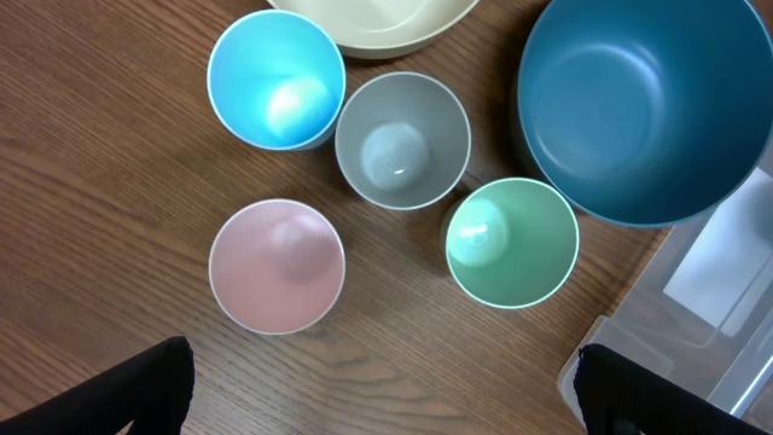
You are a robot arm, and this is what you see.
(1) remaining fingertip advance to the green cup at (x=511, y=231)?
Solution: about 20 centimeters
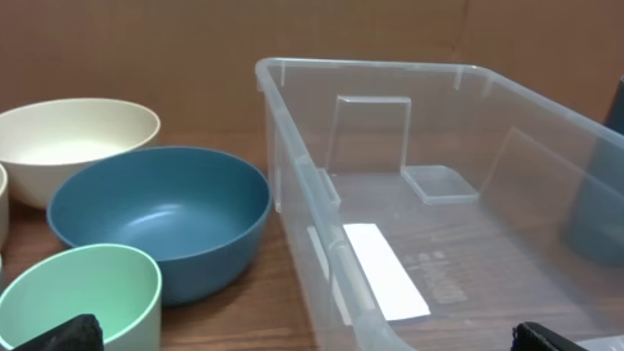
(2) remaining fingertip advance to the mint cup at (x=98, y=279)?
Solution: about 13 centimeters
